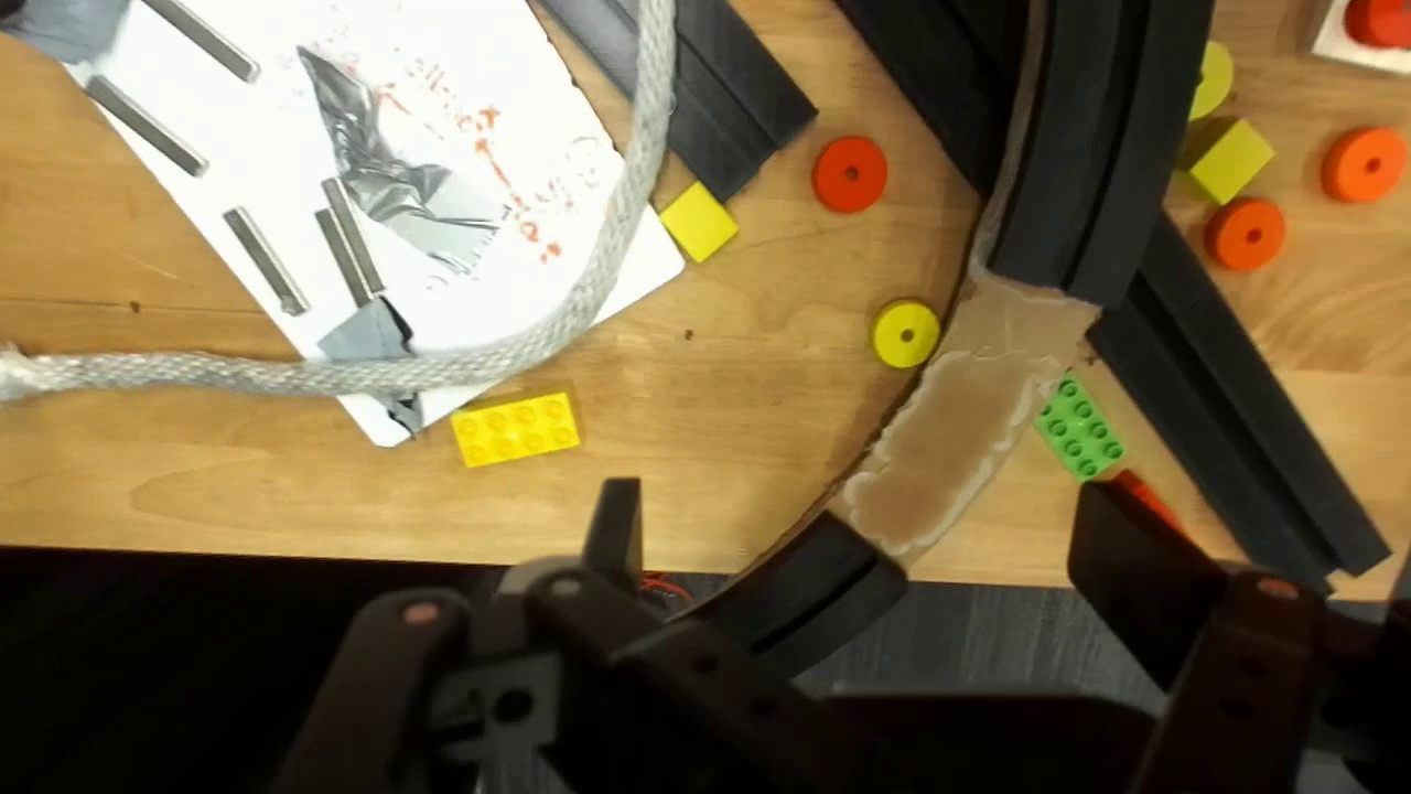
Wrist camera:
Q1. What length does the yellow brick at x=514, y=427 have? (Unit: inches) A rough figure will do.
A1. 3 inches

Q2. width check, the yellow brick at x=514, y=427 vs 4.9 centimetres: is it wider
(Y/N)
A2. N

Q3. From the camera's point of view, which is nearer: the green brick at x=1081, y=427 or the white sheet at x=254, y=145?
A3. The white sheet

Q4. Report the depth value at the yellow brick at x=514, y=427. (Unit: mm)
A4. 448 millimetres

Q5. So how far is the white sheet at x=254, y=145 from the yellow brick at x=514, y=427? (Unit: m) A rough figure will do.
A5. 0.19 metres

